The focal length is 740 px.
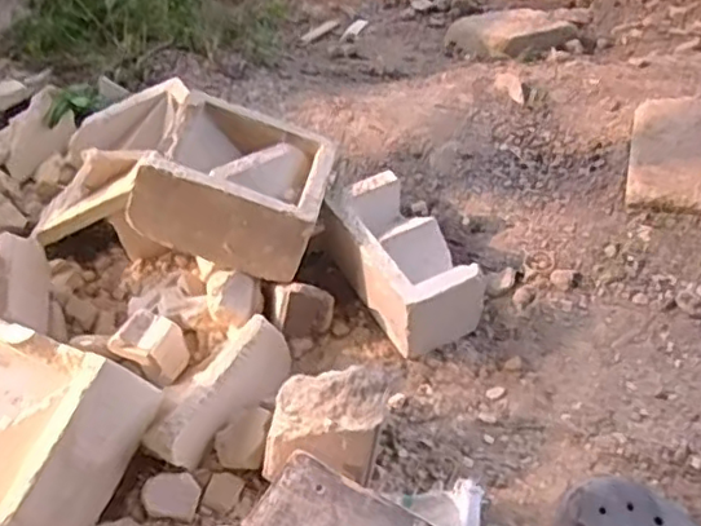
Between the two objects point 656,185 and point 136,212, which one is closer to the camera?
point 136,212

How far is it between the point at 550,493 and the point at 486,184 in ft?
1.45

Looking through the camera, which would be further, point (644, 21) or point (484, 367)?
point (644, 21)

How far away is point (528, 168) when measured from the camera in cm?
102.7

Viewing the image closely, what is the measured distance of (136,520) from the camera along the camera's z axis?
0.71m

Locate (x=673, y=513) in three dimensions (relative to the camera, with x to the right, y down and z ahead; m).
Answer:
(0.270, 0.210, 0.619)

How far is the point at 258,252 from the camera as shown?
0.83 metres

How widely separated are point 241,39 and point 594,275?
2.538ft

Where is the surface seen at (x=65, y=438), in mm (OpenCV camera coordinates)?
(-255, 157, 669)

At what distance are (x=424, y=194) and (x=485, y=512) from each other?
433 millimetres

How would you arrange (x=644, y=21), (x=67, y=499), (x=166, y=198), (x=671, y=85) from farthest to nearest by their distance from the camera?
(x=644, y=21)
(x=671, y=85)
(x=166, y=198)
(x=67, y=499)

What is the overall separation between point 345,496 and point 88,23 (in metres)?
1.02

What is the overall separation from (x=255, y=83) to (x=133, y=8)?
310mm

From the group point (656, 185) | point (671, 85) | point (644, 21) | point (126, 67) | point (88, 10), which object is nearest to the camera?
point (656, 185)

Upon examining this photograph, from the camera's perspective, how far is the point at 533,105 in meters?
1.13

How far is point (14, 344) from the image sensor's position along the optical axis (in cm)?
74.7

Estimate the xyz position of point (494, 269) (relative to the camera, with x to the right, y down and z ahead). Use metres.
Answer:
(0.173, 0.008, 0.885)

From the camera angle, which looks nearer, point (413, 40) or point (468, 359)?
point (468, 359)

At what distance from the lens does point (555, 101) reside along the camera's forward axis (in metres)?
1.13

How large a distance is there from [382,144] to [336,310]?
0.29 metres

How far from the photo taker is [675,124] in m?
0.94

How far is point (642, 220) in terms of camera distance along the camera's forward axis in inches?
35.48

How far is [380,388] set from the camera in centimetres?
70.7
